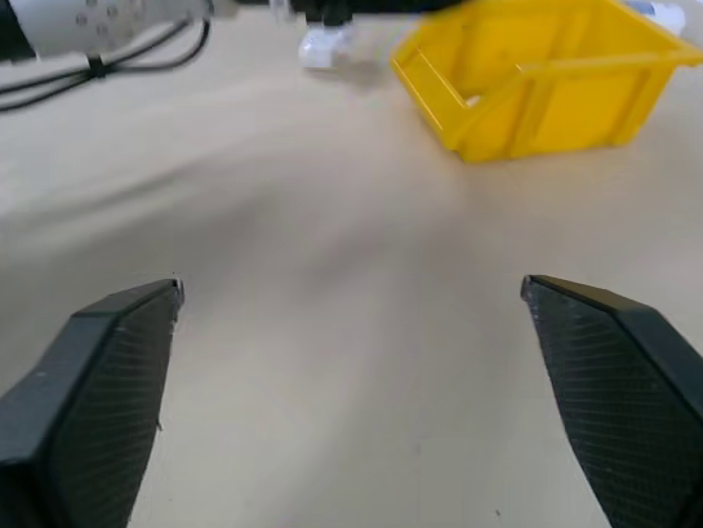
Q: quick check: pixel [145, 404] or pixel [636, 74] closer to cam?
A. pixel [636, 74]
B. pixel [145, 404]
A: B. pixel [145, 404]
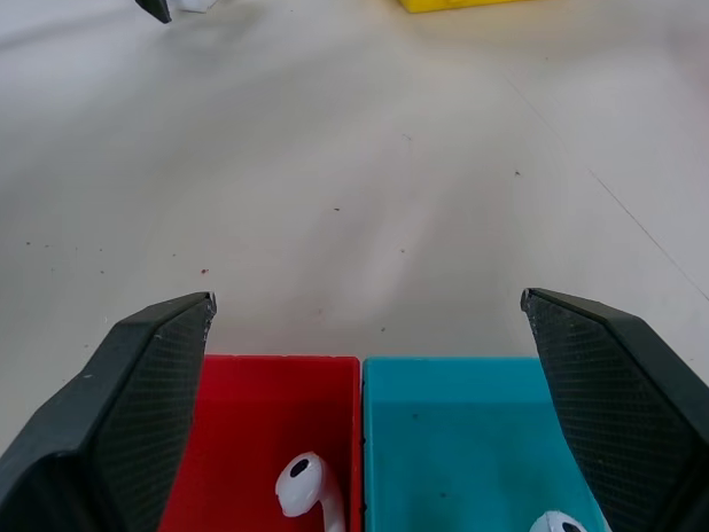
Q: quick check: pixel [371, 515] or pixel [285, 267] closer to cam?
A. pixel [285, 267]
B. pixel [371, 515]
A: B. pixel [371, 515]
